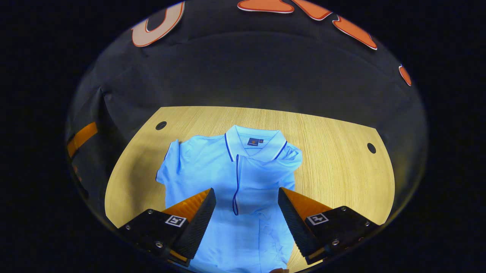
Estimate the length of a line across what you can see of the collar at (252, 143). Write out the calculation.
Real size ≈ 16.7 cm
Endpoints: (225, 143), (286, 143)
Size in the image = 286 − 225 = 61 px
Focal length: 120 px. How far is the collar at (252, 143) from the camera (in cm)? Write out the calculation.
Distance = focal length × real size / size in the image = 120 × 16.7 / 61 = 32.9 cm
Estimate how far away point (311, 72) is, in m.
0.24
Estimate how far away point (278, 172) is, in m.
0.26
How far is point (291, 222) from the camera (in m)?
0.08
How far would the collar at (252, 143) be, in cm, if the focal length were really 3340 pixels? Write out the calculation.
Distance = focal length × real size / size in the image = 3340 × 16.7 / 61 = 914.4 cm
